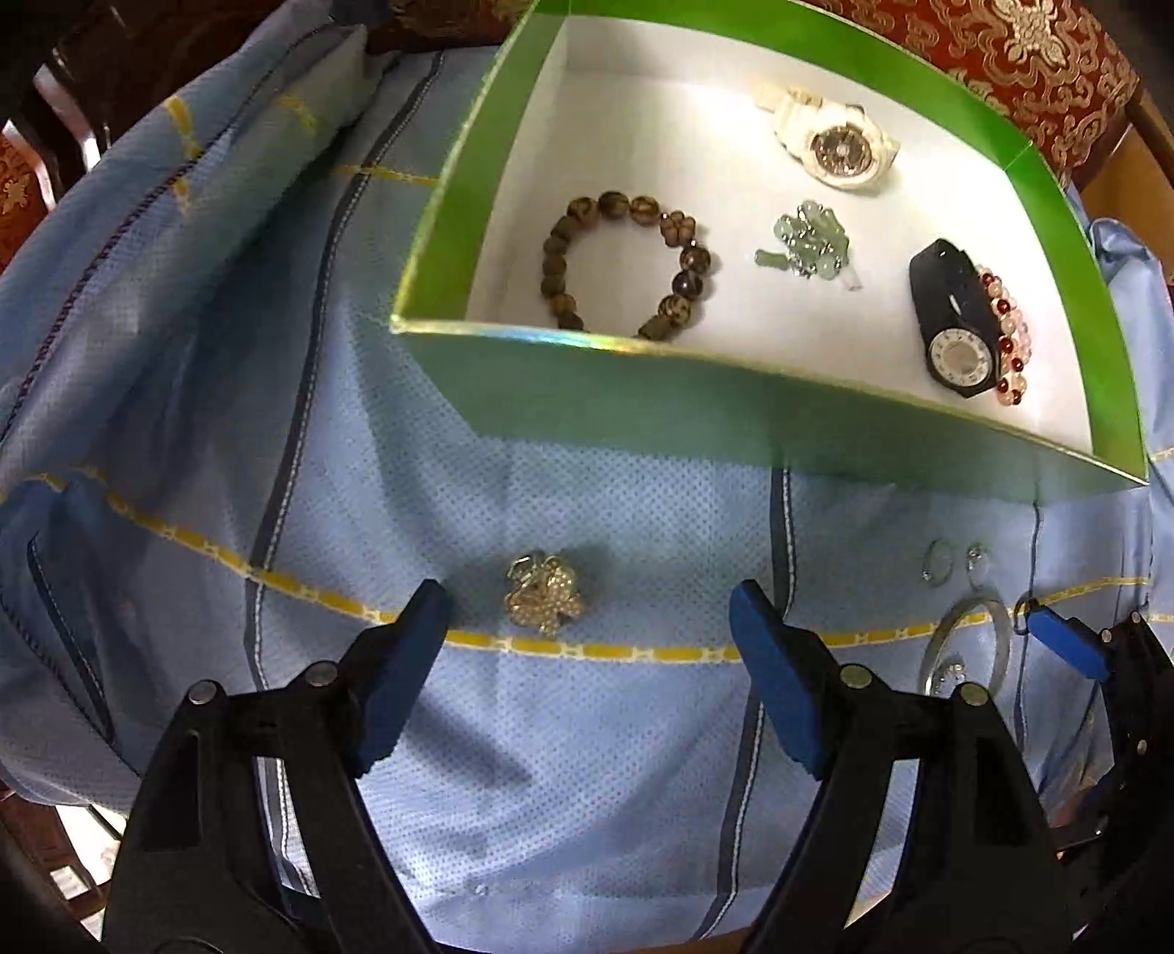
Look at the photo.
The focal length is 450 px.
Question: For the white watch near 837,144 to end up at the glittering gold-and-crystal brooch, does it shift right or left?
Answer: left

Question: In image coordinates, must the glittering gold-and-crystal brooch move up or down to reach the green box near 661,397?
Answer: up

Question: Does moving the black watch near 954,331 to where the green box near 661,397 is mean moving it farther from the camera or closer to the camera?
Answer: closer

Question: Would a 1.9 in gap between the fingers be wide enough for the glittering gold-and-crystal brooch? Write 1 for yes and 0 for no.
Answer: 1

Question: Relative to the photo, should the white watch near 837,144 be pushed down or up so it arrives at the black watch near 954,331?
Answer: down

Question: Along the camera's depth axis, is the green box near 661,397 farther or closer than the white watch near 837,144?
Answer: closer

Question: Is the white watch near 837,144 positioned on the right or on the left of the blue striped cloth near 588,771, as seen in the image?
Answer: right

